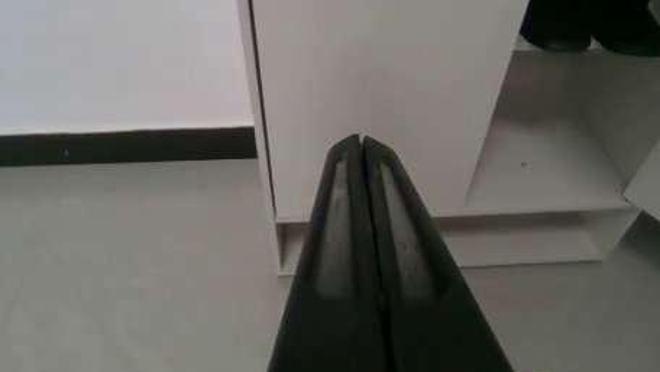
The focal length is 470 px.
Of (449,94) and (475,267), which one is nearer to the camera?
(449,94)

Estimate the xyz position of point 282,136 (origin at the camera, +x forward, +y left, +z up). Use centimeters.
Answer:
(46.7, 4.7, 4.9)

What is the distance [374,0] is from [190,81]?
426 millimetres

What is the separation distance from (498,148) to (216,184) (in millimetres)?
445

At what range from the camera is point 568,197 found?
0.61 meters

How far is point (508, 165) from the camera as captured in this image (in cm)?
65.0

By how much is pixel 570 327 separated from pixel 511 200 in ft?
0.64

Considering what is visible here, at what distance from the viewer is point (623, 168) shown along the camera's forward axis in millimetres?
630

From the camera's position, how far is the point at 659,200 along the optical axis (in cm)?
57.3

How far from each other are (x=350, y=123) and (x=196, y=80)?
0.35 metres

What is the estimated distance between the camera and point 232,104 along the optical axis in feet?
2.48

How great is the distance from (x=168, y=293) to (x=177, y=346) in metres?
0.08

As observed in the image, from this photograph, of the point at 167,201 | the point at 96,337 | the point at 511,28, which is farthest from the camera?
the point at 167,201

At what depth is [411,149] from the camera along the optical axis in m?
0.50

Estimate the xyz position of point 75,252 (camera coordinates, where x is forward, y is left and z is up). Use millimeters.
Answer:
(703, 379, -99)

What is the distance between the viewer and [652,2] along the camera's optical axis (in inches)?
22.01

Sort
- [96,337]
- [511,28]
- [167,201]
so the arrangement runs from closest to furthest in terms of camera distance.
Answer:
[511,28], [96,337], [167,201]

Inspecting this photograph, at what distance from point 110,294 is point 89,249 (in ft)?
0.30

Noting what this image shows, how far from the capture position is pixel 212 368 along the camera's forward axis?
1.945 feet

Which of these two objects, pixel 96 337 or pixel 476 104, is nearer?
pixel 476 104

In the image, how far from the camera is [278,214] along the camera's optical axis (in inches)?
21.80

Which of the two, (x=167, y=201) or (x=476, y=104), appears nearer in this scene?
(x=476, y=104)

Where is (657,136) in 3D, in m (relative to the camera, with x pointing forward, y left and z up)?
(0.559, -0.385, 0.058)
